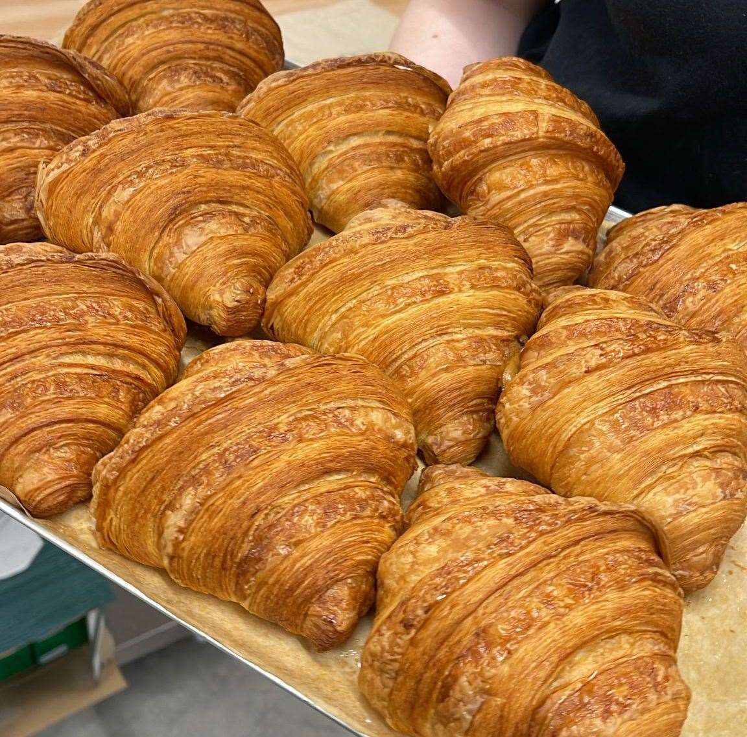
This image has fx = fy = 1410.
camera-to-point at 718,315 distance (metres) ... 0.585
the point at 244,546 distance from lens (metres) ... 0.506
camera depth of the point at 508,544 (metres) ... 0.486
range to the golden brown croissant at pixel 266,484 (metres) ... 0.505
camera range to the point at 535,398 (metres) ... 0.541
